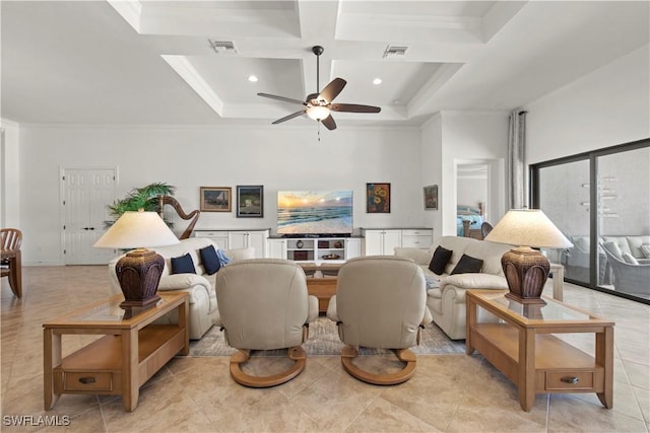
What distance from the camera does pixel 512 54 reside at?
11.4 feet

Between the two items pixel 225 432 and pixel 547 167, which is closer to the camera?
pixel 225 432

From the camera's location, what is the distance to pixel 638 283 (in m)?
3.81

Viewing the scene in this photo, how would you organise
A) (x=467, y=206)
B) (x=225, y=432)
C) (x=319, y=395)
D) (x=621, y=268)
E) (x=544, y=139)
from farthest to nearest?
(x=467, y=206) → (x=544, y=139) → (x=621, y=268) → (x=319, y=395) → (x=225, y=432)

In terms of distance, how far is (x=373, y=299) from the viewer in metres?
1.93

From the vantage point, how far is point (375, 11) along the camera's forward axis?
301cm

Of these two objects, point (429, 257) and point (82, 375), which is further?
point (429, 257)

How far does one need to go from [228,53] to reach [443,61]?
270 cm

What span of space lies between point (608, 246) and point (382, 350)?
416cm

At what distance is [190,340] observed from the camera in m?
2.74

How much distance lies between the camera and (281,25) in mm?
3002

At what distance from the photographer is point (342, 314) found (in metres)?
2.05

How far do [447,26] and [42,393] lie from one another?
16.3ft

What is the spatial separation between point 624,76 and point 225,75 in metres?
5.59

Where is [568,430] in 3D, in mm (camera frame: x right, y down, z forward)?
(1410, 1242, 1605)

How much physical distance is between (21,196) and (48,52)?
477 centimetres

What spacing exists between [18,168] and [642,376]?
10.5 m

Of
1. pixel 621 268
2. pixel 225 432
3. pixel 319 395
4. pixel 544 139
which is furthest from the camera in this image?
pixel 544 139

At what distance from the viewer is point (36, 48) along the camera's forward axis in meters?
3.36

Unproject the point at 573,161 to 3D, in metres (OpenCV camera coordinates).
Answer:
(4.13, -0.91, 4.60)

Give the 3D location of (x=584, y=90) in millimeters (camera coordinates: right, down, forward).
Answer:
(3920, -1902, 4184)

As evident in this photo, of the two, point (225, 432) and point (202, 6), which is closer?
point (225, 432)

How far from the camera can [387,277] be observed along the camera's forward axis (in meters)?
1.88
